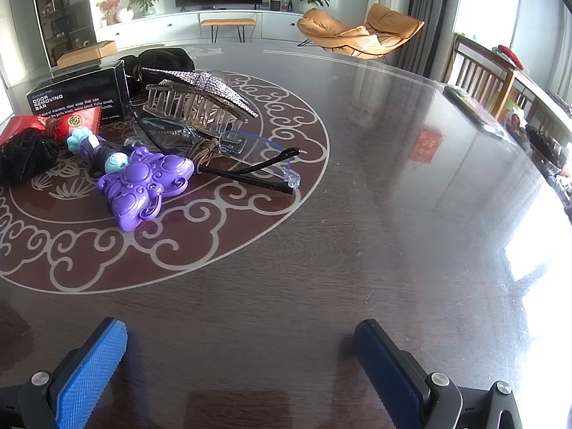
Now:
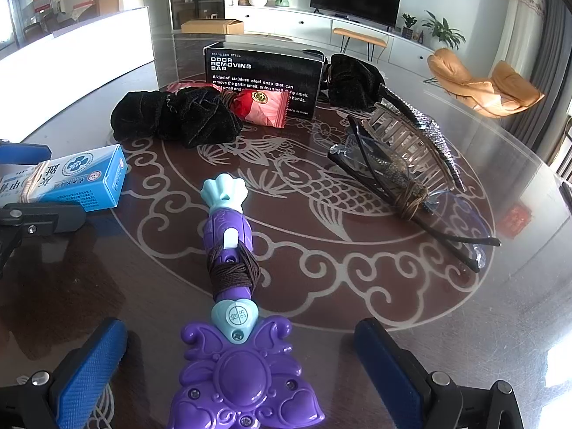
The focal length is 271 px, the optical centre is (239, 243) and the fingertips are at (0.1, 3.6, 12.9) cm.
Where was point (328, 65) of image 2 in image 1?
[132, 66]
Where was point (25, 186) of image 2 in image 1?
out of view
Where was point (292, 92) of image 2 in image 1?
[100, 103]
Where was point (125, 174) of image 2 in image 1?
out of view
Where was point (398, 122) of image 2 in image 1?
[171, 91]
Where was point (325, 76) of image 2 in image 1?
[136, 76]
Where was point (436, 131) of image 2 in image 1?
[208, 82]
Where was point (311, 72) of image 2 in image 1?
[107, 80]
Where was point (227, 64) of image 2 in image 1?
[45, 101]
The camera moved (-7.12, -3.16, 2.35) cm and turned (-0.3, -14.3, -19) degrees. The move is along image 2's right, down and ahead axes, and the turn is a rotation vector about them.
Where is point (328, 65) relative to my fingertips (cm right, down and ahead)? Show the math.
Match in image 1: (132, 66)
Lens distortion: too large to triangulate
Estimated depth ~ 21.7 cm
Right of the camera ~ 8.9 cm
Down from the camera ~ -17.8 cm
Offset = (right, down, depth) - fingertips = (8.9, -17.8, 21.7) - (0.1, 3.6, 12.9) = (8.8, -21.4, 8.8) cm
Would the fingertips close on that exact spot? no
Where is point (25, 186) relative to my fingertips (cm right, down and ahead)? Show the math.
Match in image 1: out of view, so can't triangulate
Estimated depth ~ 12.8 cm
Right of the camera ~ -13.5 cm
Down from the camera ~ -3.6 cm
Offset = (right, down, depth) - fingertips = (-13.5, -3.6, 12.8) - (0.1, 3.6, 12.9) = (-13.6, -7.2, -0.1) cm
Would the fingertips close on that exact spot? no
